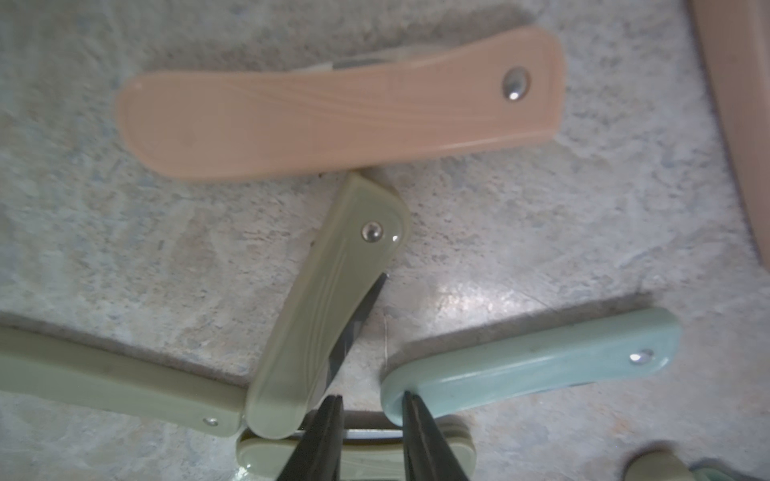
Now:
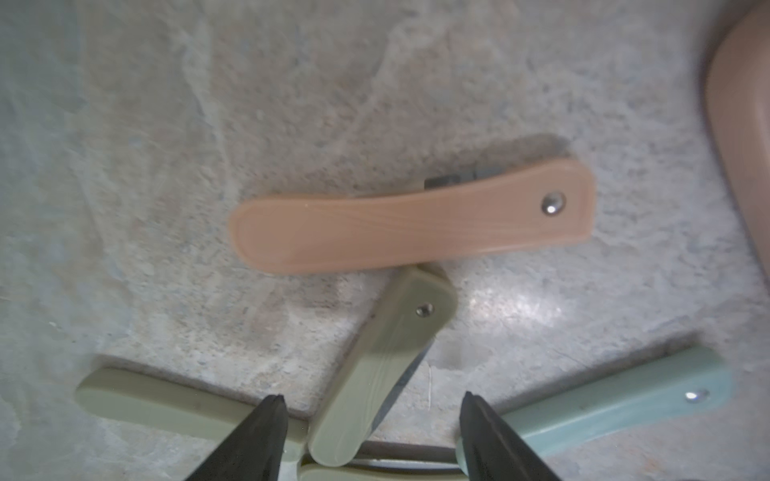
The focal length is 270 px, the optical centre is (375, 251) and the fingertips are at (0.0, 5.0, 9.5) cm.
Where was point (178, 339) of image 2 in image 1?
[80, 285]
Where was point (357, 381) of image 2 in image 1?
[294, 331]
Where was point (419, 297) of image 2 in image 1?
[364, 214]
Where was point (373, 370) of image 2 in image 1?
[312, 316]
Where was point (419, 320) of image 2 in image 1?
[365, 246]
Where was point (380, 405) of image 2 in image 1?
[324, 363]
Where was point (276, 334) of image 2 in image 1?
[201, 277]
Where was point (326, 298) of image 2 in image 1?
[258, 227]
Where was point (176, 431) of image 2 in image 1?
[85, 404]
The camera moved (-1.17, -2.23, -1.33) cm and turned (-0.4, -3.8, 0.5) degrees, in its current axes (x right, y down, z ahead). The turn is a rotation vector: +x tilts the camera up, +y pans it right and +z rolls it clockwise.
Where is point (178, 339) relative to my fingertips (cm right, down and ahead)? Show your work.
In image 1: (80, 285)
Lens distortion: small
Without the rotation = (80, 285) rotated by (0.4, 3.8, -0.5) degrees = (117, 283)
Disparity in x = 117 − 178 = -61 px
Pixels from centre = 117 − 375 = -258 px
Depth = (focal length × move right − pixels from centre × move ahead) / disparity = (270 × (-1.17) − (-258) × (-1.33)) / (-61) = (-315.9 − 343.14) / (-61) = -659.04 / (-61) = 10.8 cm
Right of the camera ≈ -7.9 cm
Down from the camera ≈ 3.3 cm
Offset = (right, down, depth) − fingertips = (-7.9, 3.3, 10.8) − (0.0, 5.0, 9.5) = (-7.9, -1.7, 1.3) cm
Between the fingers? no
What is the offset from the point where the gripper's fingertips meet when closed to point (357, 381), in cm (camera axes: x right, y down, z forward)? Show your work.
In image 1: (294, 331)
Lens distortion: small
Without the rotation = (294, 331) rotated by (0.4, 3.8, -0.5) degrees = (314, 328)
Disparity in y = 328 − 381 = -53 px
Pixels from centre = 328 − 251 = 77 px
Depth = (focal length × move down − pixels from centre × move ahead) / disparity = (270 × (-2.23) − 77 × (-1.33)) / (-53) = (-602.1 − (-102.41)) / (-53) = -499.69 / (-53) = 9.4 cm
Right of the camera ≈ -0.6 cm
Down from the camera ≈ 4.2 cm
Offset = (right, down, depth) − fingertips = (-0.6, 4.2, 9.4) − (0.0, 5.0, 9.5) = (-0.6, -0.8, -0.1) cm
Between the fingers? yes
